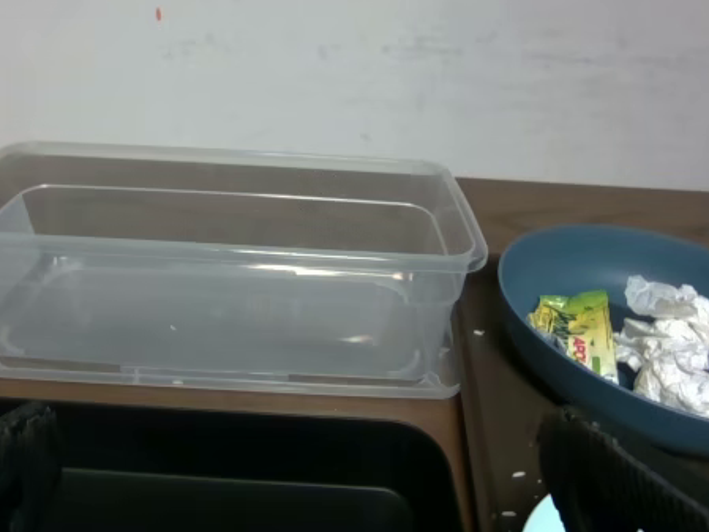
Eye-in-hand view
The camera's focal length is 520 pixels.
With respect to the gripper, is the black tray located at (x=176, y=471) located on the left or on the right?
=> Left
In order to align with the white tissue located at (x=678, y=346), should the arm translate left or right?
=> Right
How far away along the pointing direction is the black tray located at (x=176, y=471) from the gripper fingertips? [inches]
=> Roughly 4.6 in
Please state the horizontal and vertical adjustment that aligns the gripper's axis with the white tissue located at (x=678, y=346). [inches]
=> Right by 9.0 in, then down by 4.5 in
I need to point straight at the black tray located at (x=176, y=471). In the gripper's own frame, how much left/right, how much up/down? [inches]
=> Left by 2.5 in, then down by 5.7 in
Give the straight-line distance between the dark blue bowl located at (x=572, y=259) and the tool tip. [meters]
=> Roughly 0.383 m
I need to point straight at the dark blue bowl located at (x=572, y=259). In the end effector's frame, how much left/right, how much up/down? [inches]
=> Right by 8.5 in, then down by 4.4 in
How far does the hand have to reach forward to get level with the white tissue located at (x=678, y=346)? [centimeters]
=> Roughly 18.1 cm
